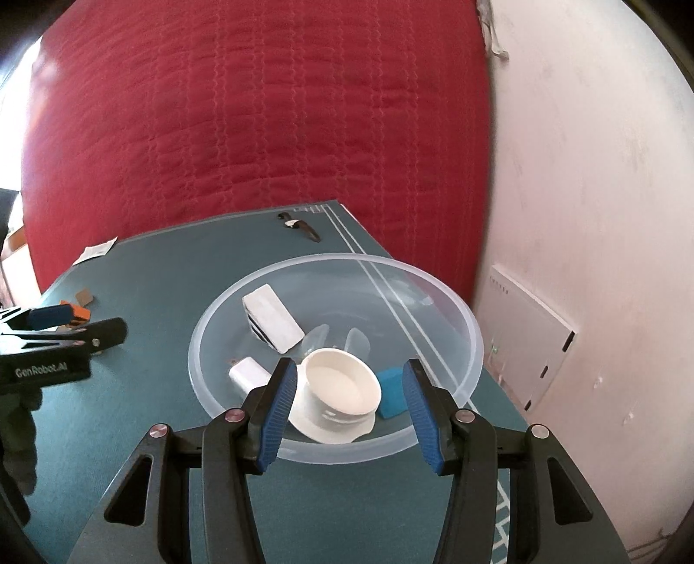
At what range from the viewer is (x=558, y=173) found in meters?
0.49

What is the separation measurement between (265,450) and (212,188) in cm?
68.9

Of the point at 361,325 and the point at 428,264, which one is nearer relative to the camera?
the point at 361,325

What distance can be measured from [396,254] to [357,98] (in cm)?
46.5

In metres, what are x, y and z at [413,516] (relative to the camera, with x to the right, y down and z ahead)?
(0.036, 0.124, 0.108)

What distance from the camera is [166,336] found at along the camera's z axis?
23.3cm

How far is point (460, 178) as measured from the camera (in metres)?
0.72

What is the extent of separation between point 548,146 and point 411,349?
27.71 inches

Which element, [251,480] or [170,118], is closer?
[251,480]

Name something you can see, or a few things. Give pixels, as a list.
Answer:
- clear bowl (434, 287)

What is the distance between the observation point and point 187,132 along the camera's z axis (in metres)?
0.49

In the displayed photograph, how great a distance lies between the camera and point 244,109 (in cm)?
50.6

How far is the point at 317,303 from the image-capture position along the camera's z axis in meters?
0.28

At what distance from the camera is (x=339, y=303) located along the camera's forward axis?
28.4 centimetres

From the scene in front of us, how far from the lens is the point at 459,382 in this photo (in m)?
0.16

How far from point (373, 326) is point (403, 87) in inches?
26.14

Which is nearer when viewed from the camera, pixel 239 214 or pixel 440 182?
pixel 239 214

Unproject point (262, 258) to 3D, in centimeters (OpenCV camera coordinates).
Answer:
(-13.0, -5.2, 38.4)
